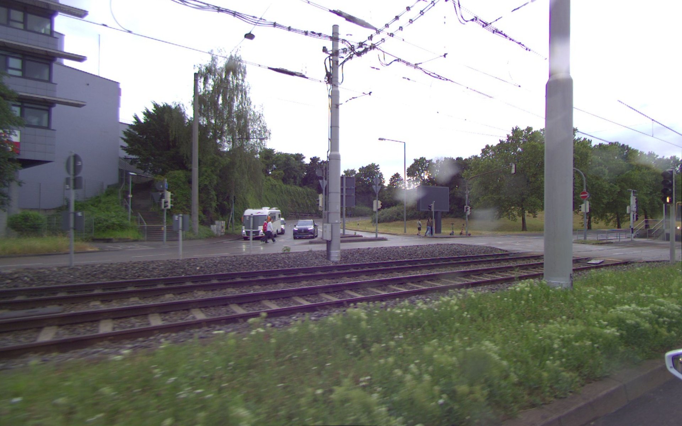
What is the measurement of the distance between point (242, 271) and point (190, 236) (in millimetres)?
19824

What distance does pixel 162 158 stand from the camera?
34945 millimetres

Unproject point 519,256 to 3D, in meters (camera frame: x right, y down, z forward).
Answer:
(7.34, 1.64, 14.57)

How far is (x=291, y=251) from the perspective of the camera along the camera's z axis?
505 inches

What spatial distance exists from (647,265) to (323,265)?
8.47 m

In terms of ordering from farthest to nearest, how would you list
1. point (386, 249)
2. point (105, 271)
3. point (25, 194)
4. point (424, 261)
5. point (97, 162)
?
point (97, 162)
point (25, 194)
point (386, 249)
point (424, 261)
point (105, 271)

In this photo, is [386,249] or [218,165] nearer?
[386,249]

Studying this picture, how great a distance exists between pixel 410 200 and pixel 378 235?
51.4 m

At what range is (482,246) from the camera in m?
18.0

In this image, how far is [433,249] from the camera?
52.1 feet

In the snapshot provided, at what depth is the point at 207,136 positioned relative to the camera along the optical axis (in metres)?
34.9

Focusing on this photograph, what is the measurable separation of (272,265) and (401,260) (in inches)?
201

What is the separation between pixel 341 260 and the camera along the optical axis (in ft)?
39.8

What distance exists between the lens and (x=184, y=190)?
1277 inches

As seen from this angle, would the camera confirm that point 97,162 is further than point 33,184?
Yes

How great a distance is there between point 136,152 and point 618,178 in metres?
73.2

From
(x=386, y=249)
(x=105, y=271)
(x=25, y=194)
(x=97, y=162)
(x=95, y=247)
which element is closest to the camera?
(x=105, y=271)

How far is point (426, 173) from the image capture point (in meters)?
76.4

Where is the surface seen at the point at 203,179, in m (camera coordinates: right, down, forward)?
(-12.97, -3.24, 32.34)

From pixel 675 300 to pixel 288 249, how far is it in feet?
37.1

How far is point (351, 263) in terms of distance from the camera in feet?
40.0

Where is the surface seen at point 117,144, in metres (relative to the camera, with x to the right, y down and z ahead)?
(-28.88, -8.75, 44.75)

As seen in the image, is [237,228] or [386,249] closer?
[386,249]
